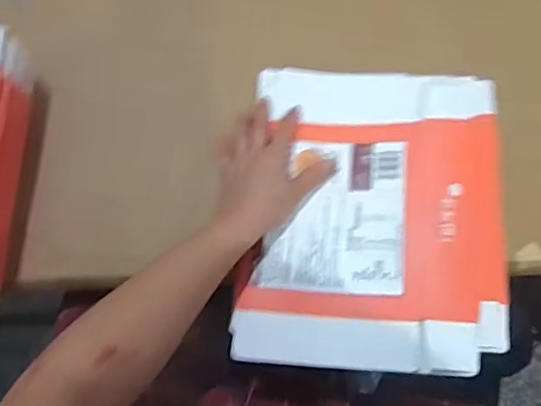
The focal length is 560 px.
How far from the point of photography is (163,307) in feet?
1.499

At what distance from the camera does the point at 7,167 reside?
0.538 m

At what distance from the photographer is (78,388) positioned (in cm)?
39.5

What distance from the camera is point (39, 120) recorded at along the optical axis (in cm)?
59.6

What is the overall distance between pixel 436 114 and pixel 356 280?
0.636ft

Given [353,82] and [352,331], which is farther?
[353,82]

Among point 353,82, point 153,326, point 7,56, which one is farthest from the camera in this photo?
point 353,82

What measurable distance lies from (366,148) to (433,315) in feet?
0.594

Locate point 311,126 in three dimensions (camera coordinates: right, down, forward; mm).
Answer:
(43, -80, 583)

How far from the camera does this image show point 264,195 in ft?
1.767

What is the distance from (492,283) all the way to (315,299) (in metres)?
0.169

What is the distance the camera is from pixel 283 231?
0.551 meters

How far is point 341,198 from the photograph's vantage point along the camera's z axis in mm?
558

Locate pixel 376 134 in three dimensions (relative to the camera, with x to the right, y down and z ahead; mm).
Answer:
(111, -71, 577)

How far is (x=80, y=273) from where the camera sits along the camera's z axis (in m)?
0.589

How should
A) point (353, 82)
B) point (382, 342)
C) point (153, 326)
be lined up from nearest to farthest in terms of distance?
point (153, 326) < point (382, 342) < point (353, 82)

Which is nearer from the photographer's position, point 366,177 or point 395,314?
point 395,314

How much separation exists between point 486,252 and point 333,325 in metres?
0.164

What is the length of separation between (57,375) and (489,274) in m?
0.381

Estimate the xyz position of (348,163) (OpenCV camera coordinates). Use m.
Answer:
(0.081, -0.040, 0.570)

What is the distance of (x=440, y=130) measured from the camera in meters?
0.563

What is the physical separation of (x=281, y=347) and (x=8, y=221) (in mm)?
289
